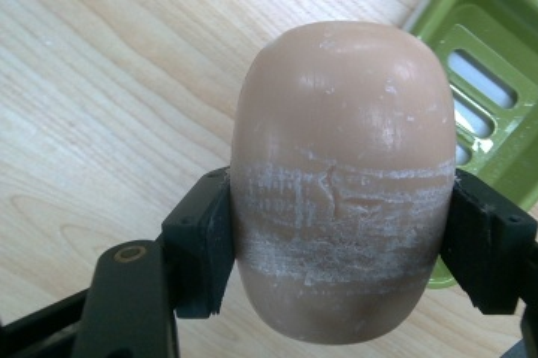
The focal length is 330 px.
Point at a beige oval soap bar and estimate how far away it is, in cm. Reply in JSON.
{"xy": [344, 163], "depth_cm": 7.0}
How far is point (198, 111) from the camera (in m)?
0.17
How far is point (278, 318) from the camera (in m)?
0.09
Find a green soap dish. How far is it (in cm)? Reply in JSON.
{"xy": [535, 72], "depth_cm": 15.4}
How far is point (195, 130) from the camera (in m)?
0.17
